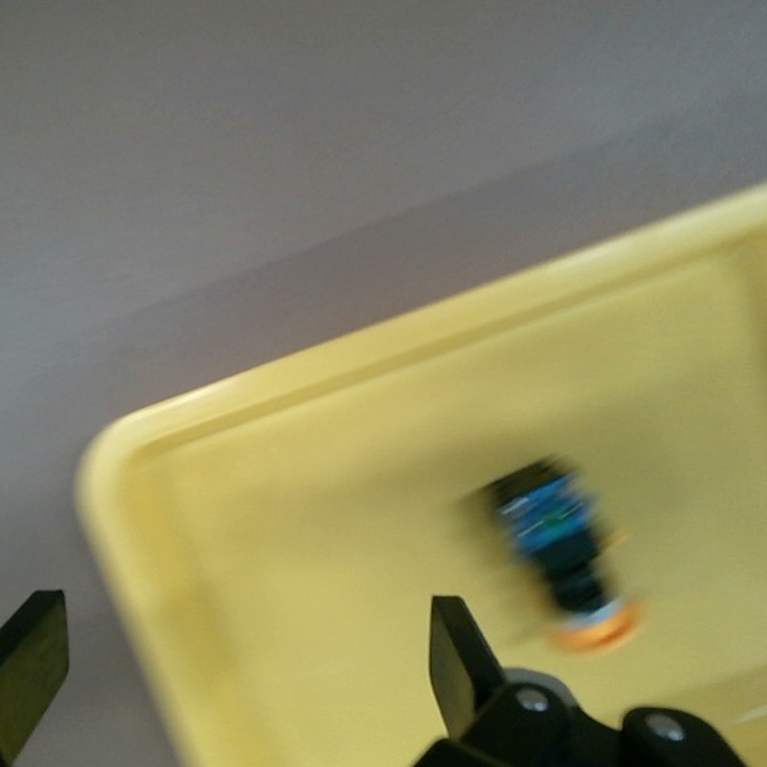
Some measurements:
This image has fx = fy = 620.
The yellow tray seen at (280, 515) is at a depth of 11.2 inches.
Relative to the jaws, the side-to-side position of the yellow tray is 0.2 inches right.
